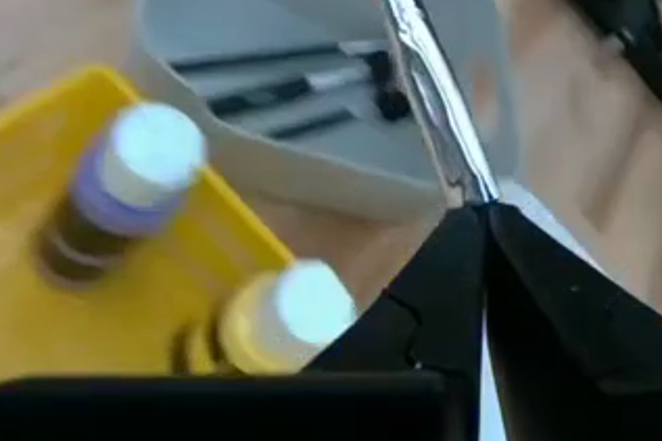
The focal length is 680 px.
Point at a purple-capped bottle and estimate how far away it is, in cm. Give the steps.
Location: (136, 176)
Opposite edges: (80, 165), (160, 229)
Size in pixels = sqrt((160 - 80)^2 + (229 - 165)^2) = 102 px
Physical size ≈ 3.2 cm
Depth = focal length * physical size / size in pixels = 680 * 3.2 / 102 = 21.3 cm
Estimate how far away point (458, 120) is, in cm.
11.2
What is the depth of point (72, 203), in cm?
21.7
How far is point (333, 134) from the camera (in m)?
0.38
